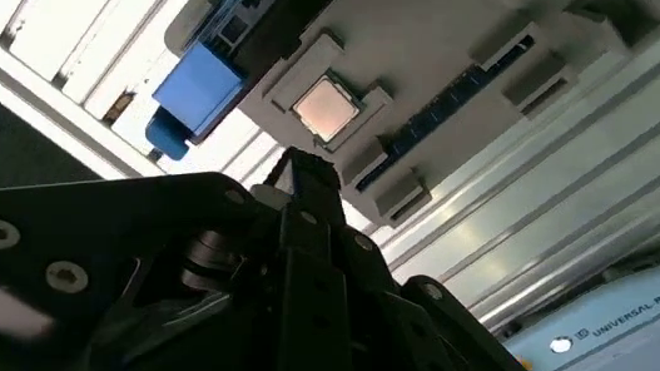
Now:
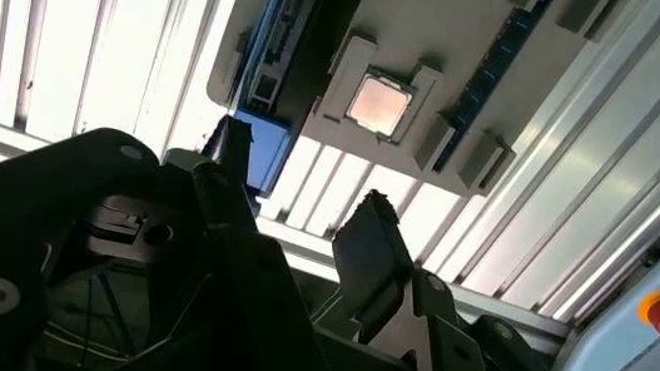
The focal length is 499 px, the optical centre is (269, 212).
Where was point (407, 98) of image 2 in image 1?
[354, 112]
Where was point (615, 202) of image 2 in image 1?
[498, 271]
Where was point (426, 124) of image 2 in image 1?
[362, 143]
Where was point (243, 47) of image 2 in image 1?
[217, 1]
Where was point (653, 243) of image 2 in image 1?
[515, 318]
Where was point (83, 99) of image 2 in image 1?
out of view
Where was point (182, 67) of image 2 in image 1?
[147, 1]
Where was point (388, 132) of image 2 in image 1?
[326, 138]
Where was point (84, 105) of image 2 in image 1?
[28, 3]
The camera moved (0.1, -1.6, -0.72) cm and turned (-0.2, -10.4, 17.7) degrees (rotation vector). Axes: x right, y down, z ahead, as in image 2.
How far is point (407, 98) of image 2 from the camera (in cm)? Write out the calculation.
Same point in image 1: (354, 112)
Lens distortion: small
Without the rotation = (354, 112) rotated by (0.2, 10.4, -17.7) degrees = (413, 70)
Disparity in y = 70 - 98 = -28 px
Pixels from centre = 70 - 212 = -142 px
Depth = (focal length · move down - pixels from centre · move ahead) / disparity = (499 · (-1.6) - (-142) · (-0.72)) / (-28) = (-798.4 - 102.24) / (-28) = -900.64 / (-28) = 32.2 cm
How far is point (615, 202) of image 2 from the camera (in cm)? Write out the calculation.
Same point in image 1: (498, 271)
Lens distortion: small
Without the rotation = (498, 271) rotated by (0.2, 10.4, -17.7) degrees = (626, 180)
Disparity in y = 180 - 202 = -22 px
Pixels from centre = 180 - 212 = -32 px
Depth = (focal length · move down - pixels from centre · move ahead) / disparity = (499 · (-1.6) - (-32) · (-0.72)) / (-22) = (-798.4 - 23.04) / (-22) = -821.44 / (-22) = 37.3 cm
